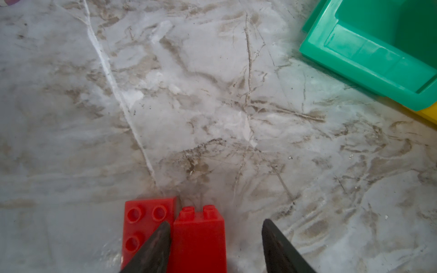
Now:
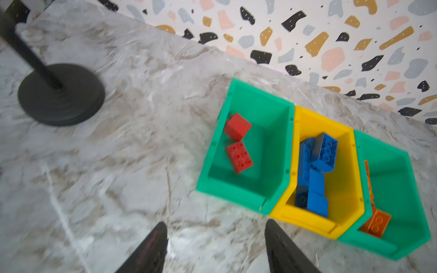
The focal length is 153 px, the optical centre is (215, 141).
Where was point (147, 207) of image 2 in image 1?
[217, 73]
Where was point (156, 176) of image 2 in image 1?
[231, 36]
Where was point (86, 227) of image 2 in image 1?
[133, 78]
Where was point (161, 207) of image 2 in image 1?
[237, 78]
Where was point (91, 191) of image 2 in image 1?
[140, 35]
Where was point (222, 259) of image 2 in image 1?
[327, 168]
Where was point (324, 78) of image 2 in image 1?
out of view
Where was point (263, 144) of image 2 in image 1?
[396, 28]
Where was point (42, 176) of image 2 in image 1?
[76, 2]
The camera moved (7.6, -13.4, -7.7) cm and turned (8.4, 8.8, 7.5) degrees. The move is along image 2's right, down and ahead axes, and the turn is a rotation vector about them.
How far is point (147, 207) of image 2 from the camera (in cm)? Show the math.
Same point in image 1: (217, 73)
Lens distortion: small, but non-square pixels can throw off triangulation
Estimated depth ≈ 23.6 cm
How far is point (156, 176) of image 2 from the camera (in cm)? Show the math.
Same point in image 1: (231, 36)
Lens distortion: small, but non-square pixels can throw off triangulation
Estimated depth ≈ 25.4 cm
